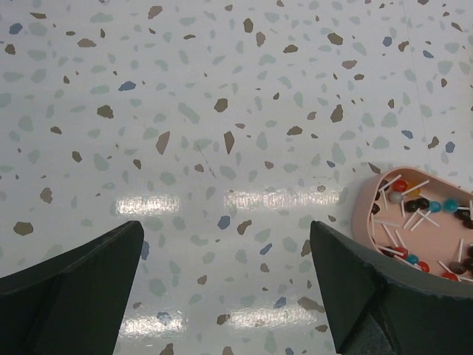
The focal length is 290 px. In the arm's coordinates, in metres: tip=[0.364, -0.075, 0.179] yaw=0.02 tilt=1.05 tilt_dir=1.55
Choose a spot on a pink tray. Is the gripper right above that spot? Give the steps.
Pink tray: at (434, 243)
Going straight down, the gripper lands at: (221, 234)
Gap right in the picture ≈ 0.242 m
Gap up in the picture ≈ -0.012 m
Picture right, in the arm's axes = (cos(yaw), sin(yaw)) = (cos(0.02), sin(0.02)) = (1.000, 0.020)
Picture up, in the arm's axes = (-sin(yaw), cos(yaw)) = (-0.020, 1.000)
Move = gap right × picture right + gap up × picture up = 0.242 × (1.000, 0.020) + (-0.012) × (-0.020, 1.000) = (0.242, -0.007) m
Target = tip + move = (0.364, -0.075) + (0.242, -0.007) = (0.606, -0.082) m
Distance to move = √(0.242² + (-0.007)²) = 0.242 m
Lined up (within 0.02 m)? 0.242 ≥ 0.02, so no
